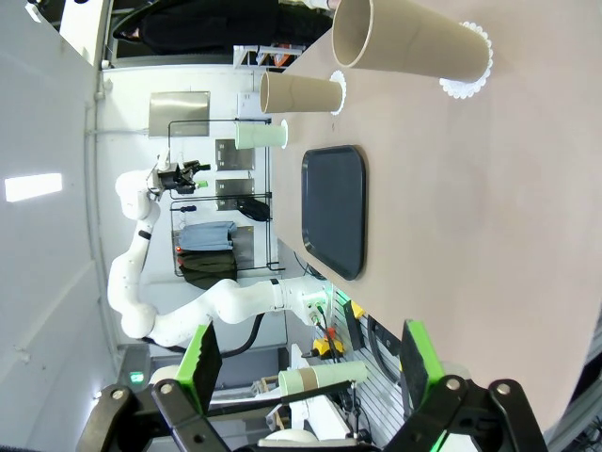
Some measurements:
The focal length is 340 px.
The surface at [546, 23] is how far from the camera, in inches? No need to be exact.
8
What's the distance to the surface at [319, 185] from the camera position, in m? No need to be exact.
0.81
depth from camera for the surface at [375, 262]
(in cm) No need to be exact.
58
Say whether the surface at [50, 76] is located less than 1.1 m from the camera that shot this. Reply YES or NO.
NO
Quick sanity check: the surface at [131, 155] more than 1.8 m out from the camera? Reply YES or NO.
YES
